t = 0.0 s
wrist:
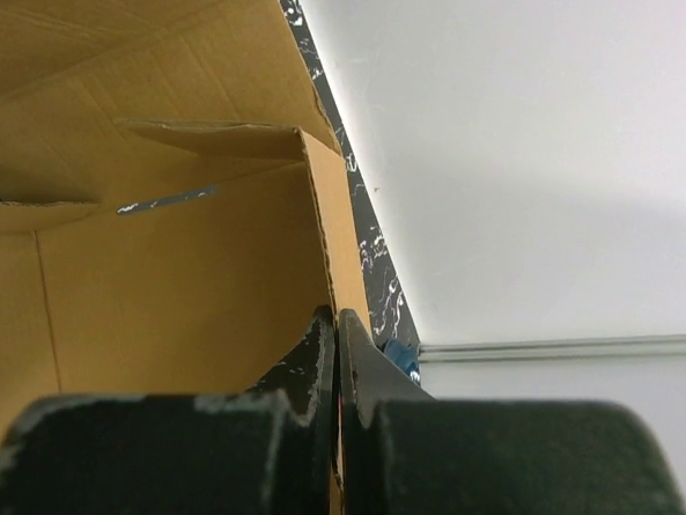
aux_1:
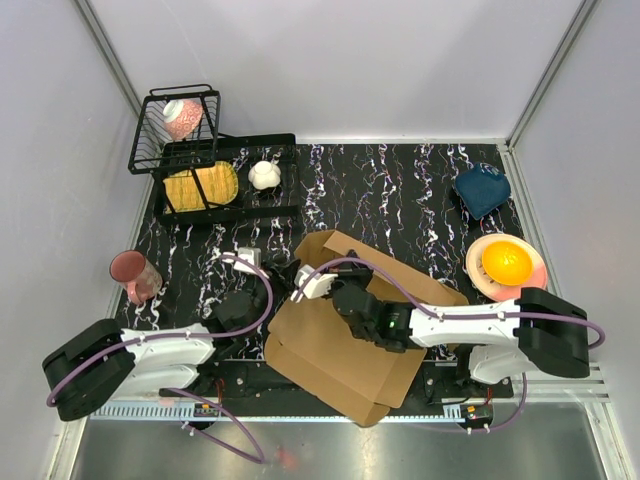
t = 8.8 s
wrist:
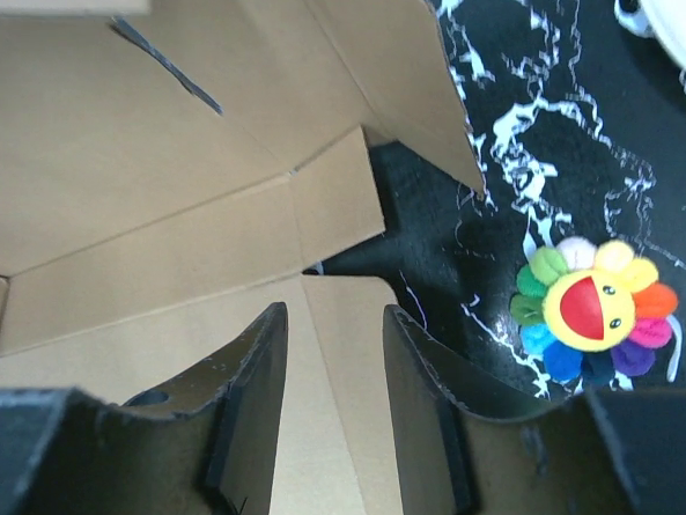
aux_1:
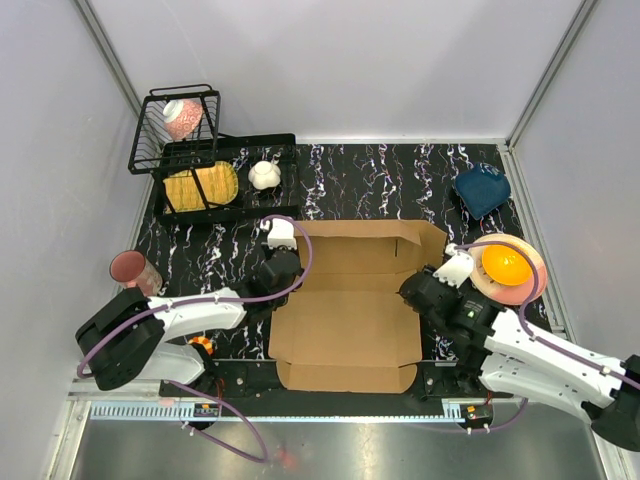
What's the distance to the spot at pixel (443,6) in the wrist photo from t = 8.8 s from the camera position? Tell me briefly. Somewhere near 0.254 metres.
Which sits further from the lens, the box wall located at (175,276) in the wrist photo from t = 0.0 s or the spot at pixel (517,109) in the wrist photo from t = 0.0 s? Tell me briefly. The spot at pixel (517,109) in the wrist photo from t = 0.0 s is farther.
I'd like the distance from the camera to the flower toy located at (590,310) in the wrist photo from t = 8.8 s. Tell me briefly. I'd say 0.215 metres.
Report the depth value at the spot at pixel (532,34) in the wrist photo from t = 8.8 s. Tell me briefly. Looks like 0.241 metres.
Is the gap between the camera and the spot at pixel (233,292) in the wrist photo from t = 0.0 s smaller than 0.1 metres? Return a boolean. False
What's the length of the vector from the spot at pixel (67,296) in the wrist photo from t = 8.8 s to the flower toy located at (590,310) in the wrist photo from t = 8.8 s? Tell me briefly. Estimated: 0.335 metres.
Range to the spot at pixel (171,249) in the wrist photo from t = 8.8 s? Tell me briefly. It's 0.299 metres away.
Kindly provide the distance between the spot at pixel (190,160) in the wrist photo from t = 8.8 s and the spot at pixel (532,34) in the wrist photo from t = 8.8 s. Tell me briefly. About 0.196 metres apart.
